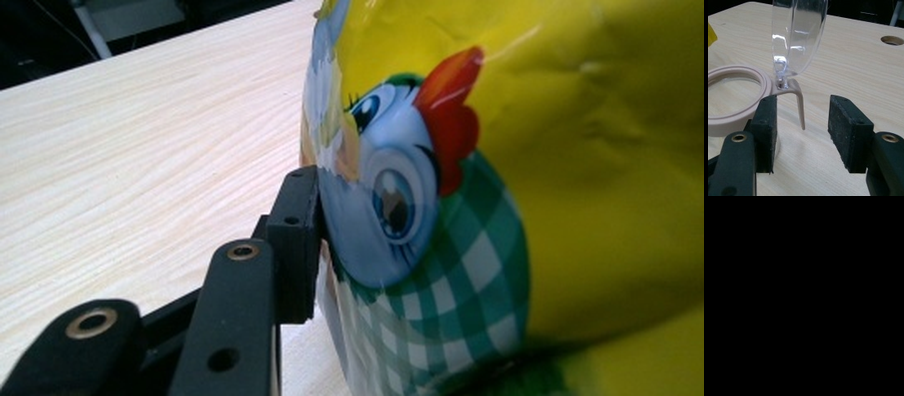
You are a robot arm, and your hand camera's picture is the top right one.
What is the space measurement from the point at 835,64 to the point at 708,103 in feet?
0.78

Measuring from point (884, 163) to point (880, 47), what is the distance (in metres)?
0.38

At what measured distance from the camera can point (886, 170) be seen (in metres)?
0.06

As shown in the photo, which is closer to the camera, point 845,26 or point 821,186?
point 821,186

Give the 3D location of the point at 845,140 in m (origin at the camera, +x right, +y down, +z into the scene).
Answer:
(0.018, 0.019, 0.084)

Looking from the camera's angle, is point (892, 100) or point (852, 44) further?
point (852, 44)

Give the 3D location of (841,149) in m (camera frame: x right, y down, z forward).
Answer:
(0.017, 0.025, 0.090)

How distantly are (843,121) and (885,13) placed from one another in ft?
6.73

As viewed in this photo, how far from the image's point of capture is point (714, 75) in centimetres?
16.6

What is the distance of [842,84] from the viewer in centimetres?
30.5

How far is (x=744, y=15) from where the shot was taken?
0.55m

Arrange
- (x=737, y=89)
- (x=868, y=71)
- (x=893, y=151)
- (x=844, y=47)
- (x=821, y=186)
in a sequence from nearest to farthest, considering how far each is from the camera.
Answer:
(x=893, y=151)
(x=821, y=186)
(x=737, y=89)
(x=868, y=71)
(x=844, y=47)

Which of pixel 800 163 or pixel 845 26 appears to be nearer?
pixel 800 163

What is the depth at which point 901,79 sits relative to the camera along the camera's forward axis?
0.32 m

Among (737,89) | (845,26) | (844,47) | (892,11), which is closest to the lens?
(737,89)

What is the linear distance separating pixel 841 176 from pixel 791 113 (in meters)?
0.10

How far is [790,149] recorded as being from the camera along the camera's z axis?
0.21 meters

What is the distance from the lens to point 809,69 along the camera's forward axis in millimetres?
334

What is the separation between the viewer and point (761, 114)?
0.08m

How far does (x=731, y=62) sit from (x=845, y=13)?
1.70 meters

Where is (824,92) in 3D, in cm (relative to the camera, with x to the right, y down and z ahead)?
(2.9, -1.0, 29.0)

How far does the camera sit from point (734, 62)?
0.35 metres
